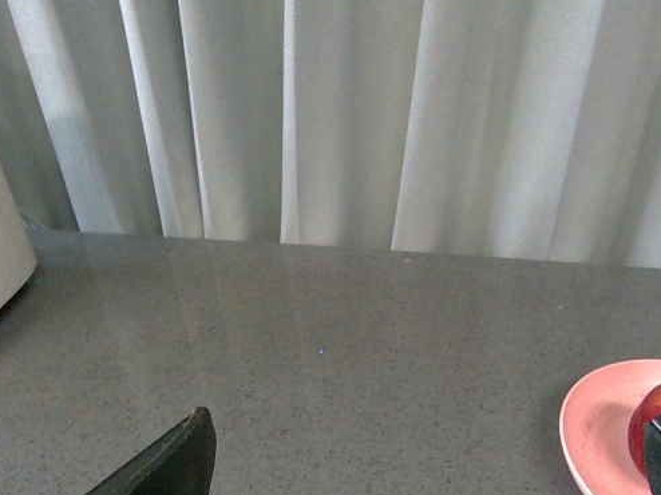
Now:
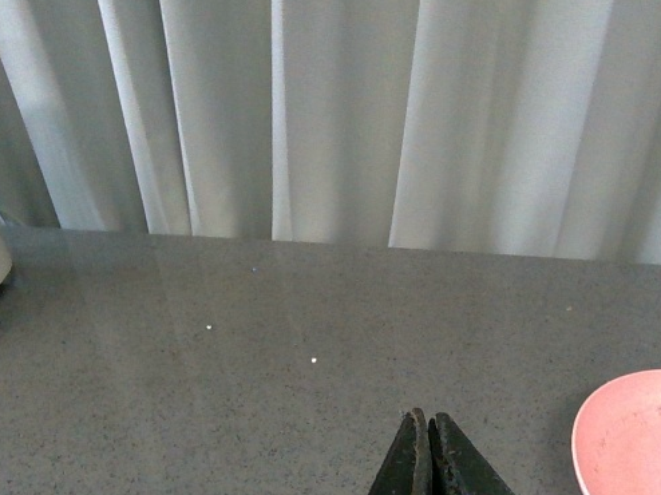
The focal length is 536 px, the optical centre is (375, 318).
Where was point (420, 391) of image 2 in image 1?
[421, 379]
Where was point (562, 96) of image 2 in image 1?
[554, 109]
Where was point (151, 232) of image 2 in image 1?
[166, 235]
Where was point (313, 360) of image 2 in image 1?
[321, 351]
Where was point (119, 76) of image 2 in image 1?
[140, 88]
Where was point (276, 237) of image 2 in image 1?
[284, 240]
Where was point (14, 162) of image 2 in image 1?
[37, 168]
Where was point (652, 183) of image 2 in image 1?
[640, 190]
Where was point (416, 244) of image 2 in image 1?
[417, 247]
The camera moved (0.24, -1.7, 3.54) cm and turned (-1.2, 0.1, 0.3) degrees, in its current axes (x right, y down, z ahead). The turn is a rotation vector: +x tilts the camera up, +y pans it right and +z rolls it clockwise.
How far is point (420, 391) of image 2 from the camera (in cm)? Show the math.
Same point in image 1: (421, 379)
Lens distortion: small
Without the rotation = (421, 379) rotated by (1.2, -0.1, -0.3) degrees = (420, 367)
Parallax in y = 367 - 391 = -24 px
Pixels from centre = 367 - 318 = 49 px
Depth = (focal length * move down - pixels from centre * move ahead) / parallax = (536 * (-1.7) - 49 * 3.54) / (-24) = (-911.2 - 173.46) / (-24) = -1084.66 / (-24) = 45.2 cm
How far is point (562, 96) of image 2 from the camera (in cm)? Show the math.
Same point in image 1: (554, 109)
Lens distortion: small
Without the rotation = (554, 109) rotated by (1.2, -0.1, -0.3) degrees = (553, 95)
Parallax in x = 553 - 562 = -9 px, too small to triangulate
Estimated depth ≈ 56.3 cm
